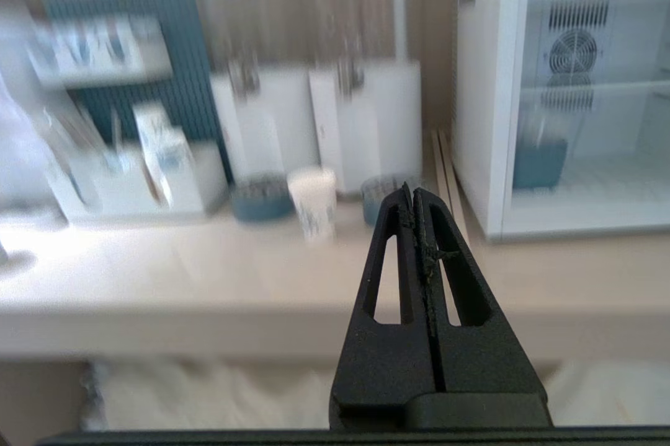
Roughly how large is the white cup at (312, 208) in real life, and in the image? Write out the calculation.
Actual size ≈ 12.3 cm
Edges: (311, 167), (313, 243)
Size in the image = √((313 - 311)² + (243 - 167)²) = 76 px
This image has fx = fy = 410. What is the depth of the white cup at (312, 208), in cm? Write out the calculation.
Distance from the camera = focal length × actual size / size in the image = 410 × 12.3 / 76 = 66.4 cm
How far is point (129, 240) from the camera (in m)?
0.706
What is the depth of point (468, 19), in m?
0.618
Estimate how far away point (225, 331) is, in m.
0.546
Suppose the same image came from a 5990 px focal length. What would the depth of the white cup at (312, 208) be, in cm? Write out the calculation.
Distance from the camera = focal length × actual size / size in the image = 5990 × 12.3 / 76 = 969.4 cm
